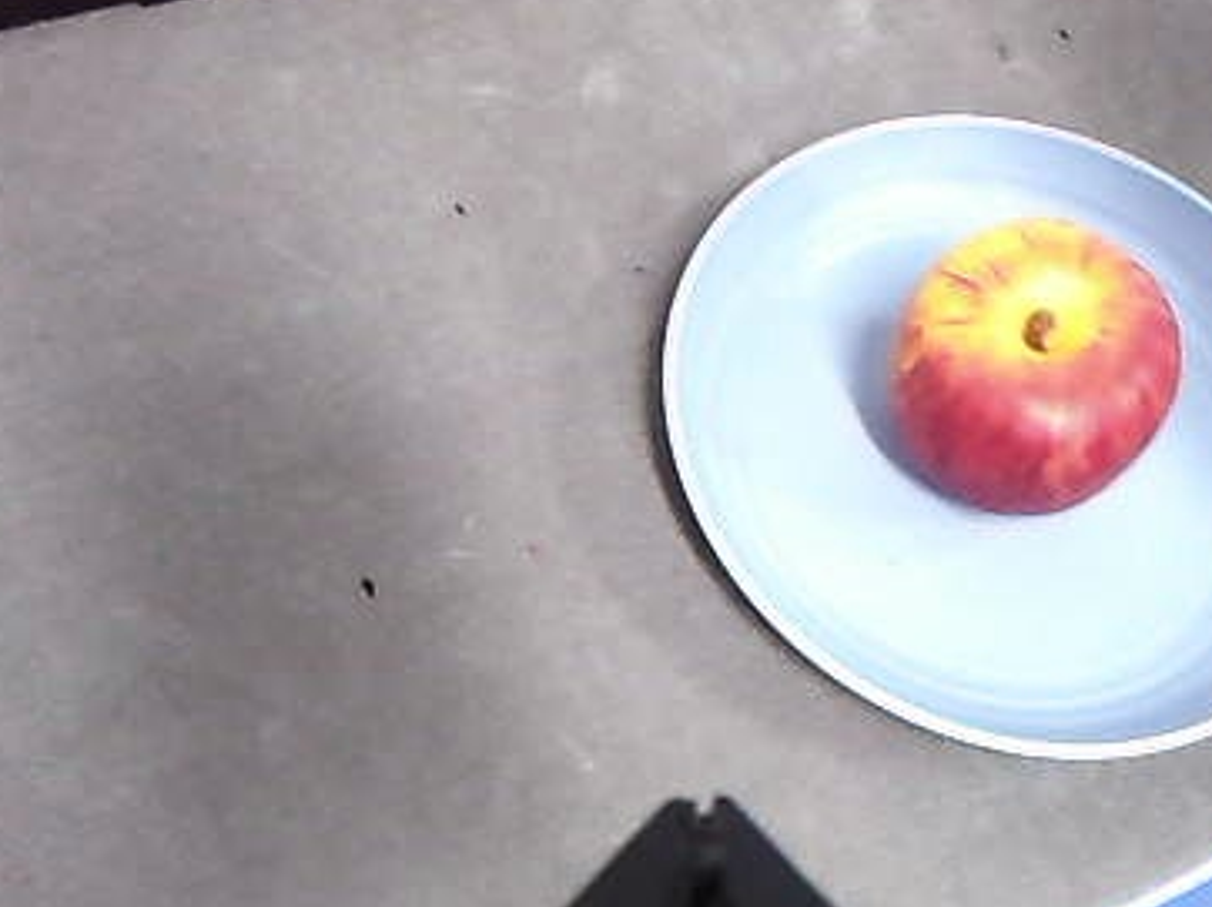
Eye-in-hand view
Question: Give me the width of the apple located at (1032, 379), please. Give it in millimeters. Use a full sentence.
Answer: Side to side, the width of the apple located at (1032, 379) is about 77 millimeters.

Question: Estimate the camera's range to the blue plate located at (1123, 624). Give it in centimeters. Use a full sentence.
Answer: The depth of the blue plate located at (1123, 624) is 40.7 centimeters.

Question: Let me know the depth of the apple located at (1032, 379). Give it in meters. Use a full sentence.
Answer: From where the picture was taken, the apple located at (1032, 379) is about 0.381 meters away.

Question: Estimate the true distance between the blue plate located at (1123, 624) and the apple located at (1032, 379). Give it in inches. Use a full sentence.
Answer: The actual distance between the blue plate located at (1123, 624) and the apple located at (1032, 379) is close to 2.9 inches.

